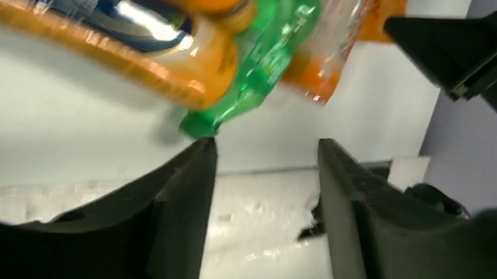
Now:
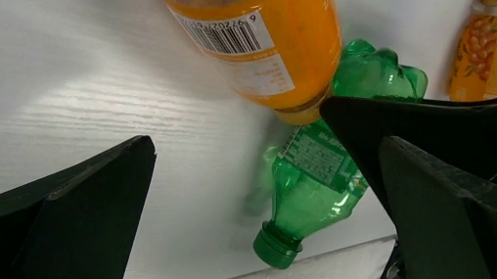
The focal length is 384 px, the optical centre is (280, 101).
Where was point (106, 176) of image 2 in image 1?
on the gripper
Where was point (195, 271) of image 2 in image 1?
[146, 164]
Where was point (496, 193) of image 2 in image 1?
on the gripper
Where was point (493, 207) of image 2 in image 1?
on the gripper
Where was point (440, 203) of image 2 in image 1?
on the gripper
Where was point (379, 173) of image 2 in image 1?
moved
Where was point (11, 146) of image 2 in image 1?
out of view
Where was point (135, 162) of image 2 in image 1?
on the gripper
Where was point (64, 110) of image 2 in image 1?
out of view
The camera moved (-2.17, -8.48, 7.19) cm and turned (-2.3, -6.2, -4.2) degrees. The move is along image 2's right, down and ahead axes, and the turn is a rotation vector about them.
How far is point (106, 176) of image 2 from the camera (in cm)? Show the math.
Same point in image 1: it moves with the camera, so can't triangulate
Depth by eye ~ 11.2 cm
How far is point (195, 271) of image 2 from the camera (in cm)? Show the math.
Same point in image 1: (146, 164)
Lens distortion: small
Without the rotation = (146, 164) rotated by (2.3, 6.2, 4.2) degrees = (188, 138)
Shift in y = 138 - 271 = -133 px
Pixels from centre = 138 - 101 = 37 px
Depth = (focal length * move down - pixels from centre * move ahead) / shift = (384 * (-8.48) - 37 * 7.19) / (-133) = (-3256.32 - 266.03) / (-133) = -3522.35 / (-133) = 26.5 cm
